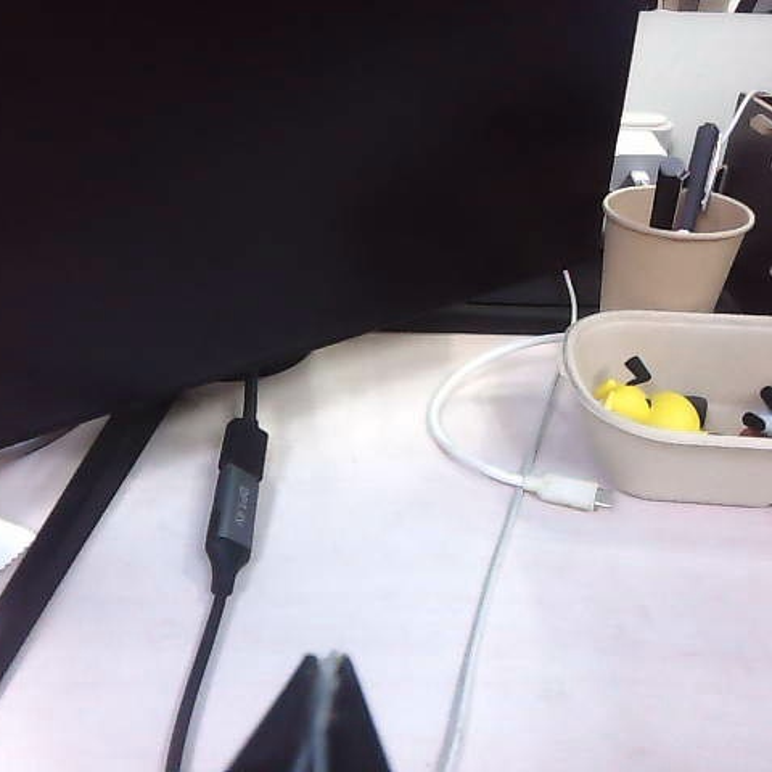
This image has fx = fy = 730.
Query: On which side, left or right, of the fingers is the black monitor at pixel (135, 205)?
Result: Left
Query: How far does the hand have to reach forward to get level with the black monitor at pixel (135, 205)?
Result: 8.1 in
